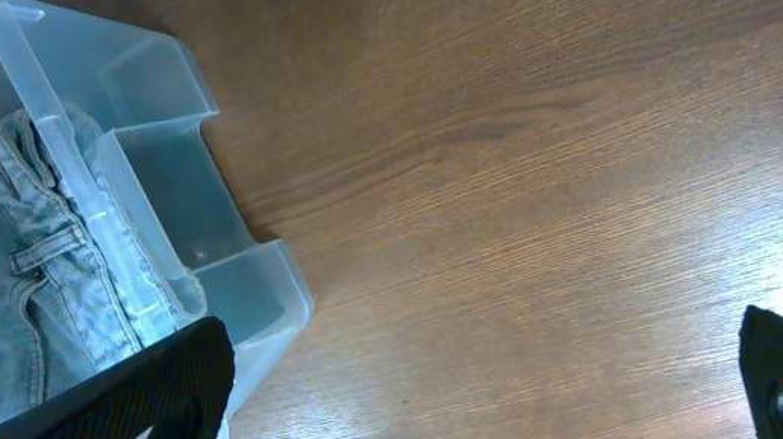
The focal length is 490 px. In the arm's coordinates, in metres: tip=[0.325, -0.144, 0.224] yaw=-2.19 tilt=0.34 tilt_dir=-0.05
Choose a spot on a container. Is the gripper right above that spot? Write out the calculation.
Container: at (81, 59)
Going straight down, the gripper lands at: (534, 168)
Error right in the image ≈ -0.299 m
Error up in the image ≈ 0.071 m
Image right, in the arm's axes = (cos(yaw), sin(yaw)) = (cos(-2.19), sin(-2.19)) = (-0.580, -0.814)
Image up, in the arm's axes = (-sin(yaw), cos(yaw)) = (0.814, -0.580)
Move = error right × image right + error up × image up = -0.299 × (-0.580, -0.814) + 0.071 × (0.814, -0.580) = (0.231, 0.202) m
New position = tip + move = (0.325, -0.144) + (0.231, 0.202) = (0.556, 0.058) m
Distance to move = √(0.231² + 0.202²) = 0.307 m
Lined up (within 0.02 m)? 0.307 ≥ 0.02, so no
